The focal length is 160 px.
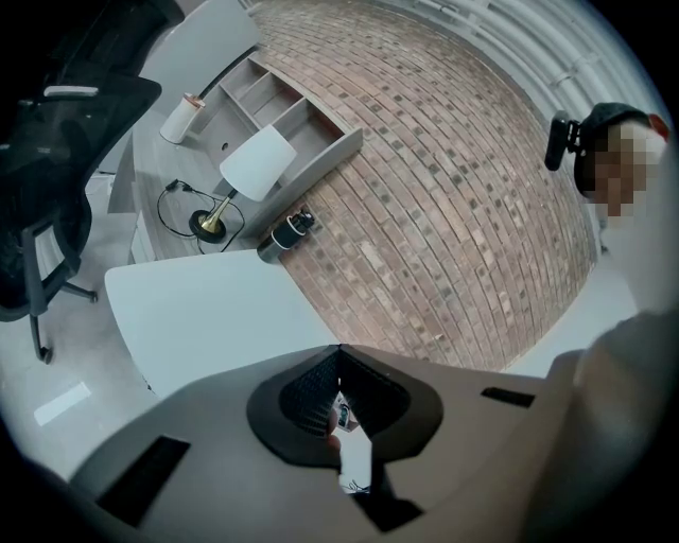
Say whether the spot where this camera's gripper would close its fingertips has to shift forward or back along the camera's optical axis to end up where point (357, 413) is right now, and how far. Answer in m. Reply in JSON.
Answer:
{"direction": "back", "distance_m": 0.026}

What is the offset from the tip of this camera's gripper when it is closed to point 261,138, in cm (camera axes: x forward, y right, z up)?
(19.0, -19.3, 36.8)

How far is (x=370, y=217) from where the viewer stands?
1.932 ft

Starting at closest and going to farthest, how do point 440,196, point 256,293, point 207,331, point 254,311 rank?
1. point 207,331
2. point 254,311
3. point 256,293
4. point 440,196

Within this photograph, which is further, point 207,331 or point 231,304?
point 231,304

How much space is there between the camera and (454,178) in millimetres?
500

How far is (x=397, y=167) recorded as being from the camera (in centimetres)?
53.6

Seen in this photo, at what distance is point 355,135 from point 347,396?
634mm

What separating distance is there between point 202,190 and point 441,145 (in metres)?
0.98

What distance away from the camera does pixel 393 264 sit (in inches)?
23.70

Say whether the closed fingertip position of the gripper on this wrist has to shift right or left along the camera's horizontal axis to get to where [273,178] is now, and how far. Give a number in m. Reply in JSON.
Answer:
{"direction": "left", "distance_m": 0.187}

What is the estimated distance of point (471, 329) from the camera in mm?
579

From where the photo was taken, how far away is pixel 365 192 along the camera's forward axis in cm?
57.6

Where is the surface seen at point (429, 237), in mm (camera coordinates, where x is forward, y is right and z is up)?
(559, 346, 122)

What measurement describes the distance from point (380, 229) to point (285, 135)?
55.8 centimetres

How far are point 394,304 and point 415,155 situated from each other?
0.61 metres

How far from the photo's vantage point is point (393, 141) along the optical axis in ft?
1.70

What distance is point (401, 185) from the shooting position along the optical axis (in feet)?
1.79

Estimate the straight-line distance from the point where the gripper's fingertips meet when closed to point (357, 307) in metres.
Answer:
0.56

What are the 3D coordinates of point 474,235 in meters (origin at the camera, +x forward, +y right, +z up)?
(0.520, 0.544, 0.132)

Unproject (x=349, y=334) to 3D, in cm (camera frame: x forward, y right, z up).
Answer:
(68.6, 5.0, -29.4)

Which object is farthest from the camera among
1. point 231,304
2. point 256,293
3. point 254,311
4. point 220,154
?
point 220,154

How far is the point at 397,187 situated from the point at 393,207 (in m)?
0.08

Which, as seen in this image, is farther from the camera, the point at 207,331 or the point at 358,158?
the point at 358,158

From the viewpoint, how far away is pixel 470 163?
472mm

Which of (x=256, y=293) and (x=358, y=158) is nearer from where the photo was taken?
(x=256, y=293)

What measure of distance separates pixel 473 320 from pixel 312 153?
0.99 meters
